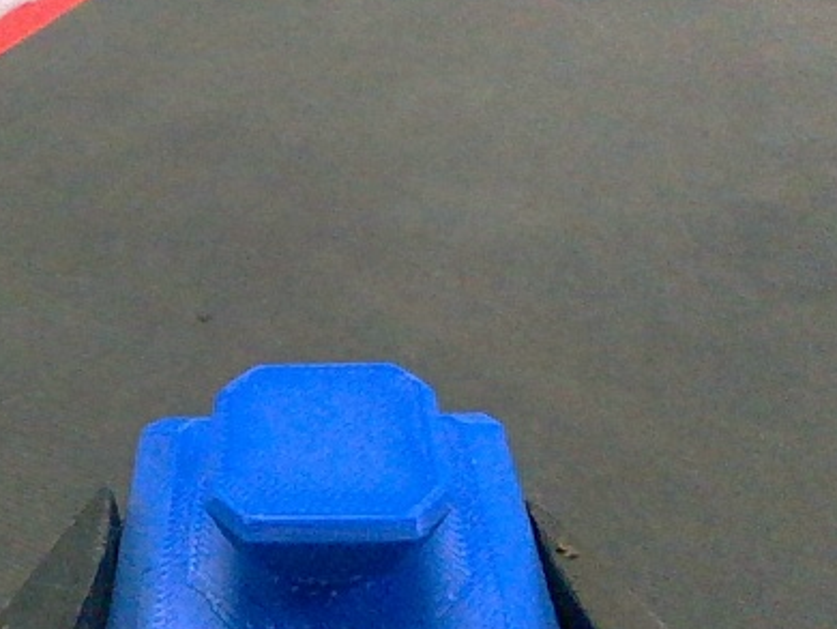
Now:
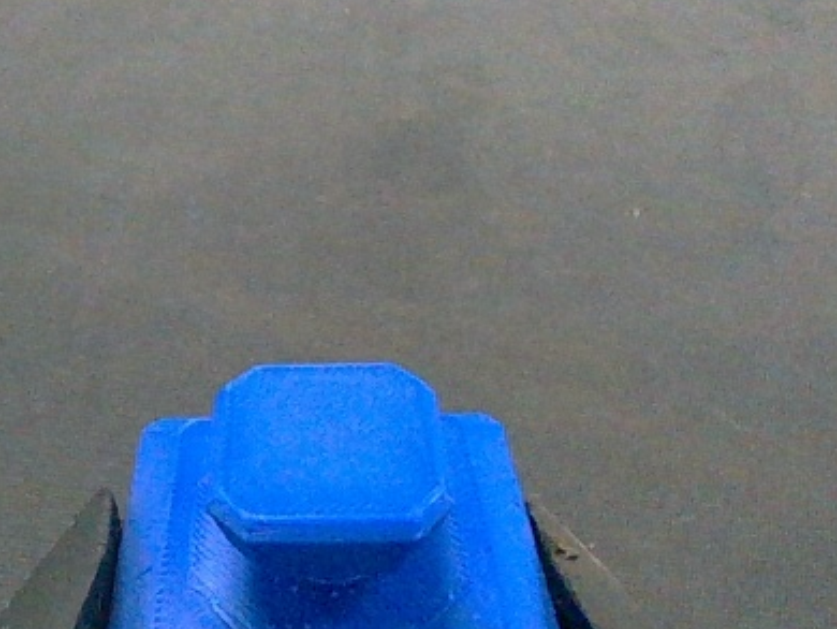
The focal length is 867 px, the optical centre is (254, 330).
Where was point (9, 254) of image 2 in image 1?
[322, 284]
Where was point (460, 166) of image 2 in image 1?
[834, 270]
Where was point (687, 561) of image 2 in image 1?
out of view
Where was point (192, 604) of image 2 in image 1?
moved
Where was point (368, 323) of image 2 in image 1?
[726, 445]
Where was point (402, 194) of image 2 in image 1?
[763, 293]
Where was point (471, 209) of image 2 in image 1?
out of view
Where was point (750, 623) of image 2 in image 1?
out of view
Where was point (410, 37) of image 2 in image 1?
[766, 103]
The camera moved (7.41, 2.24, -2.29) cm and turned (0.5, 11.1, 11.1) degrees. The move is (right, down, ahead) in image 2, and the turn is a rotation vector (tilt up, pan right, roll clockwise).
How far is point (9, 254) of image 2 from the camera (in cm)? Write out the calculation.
In image 1: (322, 284)
Lens distortion: small
Without the rotation = (322, 284) rotated by (-0.5, -11.1, -11.1) degrees = (145, 295)
Parallax in x = 145 - 9 = 136 px
Pixels from centre = 145 - 254 = -109 px
Depth = (focal length * move right - pixels from centre * move ahead) / parallax = (867 * 7.41 - (-109) * (-2.29)) / 136 = (6424.47 - 249.61) / 136 = 6174.86 / 136 = 45.4 cm
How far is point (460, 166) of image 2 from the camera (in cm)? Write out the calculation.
In image 1: (834, 270)
Lens distortion: small
Without the rotation = (834, 270) rotated by (-0.5, -11.1, -11.1) degrees = (598, 199)
Parallax in x = 598 - 460 = 138 px
Pixels from centre = 598 - 254 = 344 px
Depth = (focal length * move right - pixels from centre * move ahead) / parallax = (867 * 7.41 - 344 * (-2.29)) / 138 = (6424.47 - (-787.76)) / 138 = 7212.23 / 138 = 52.3 cm
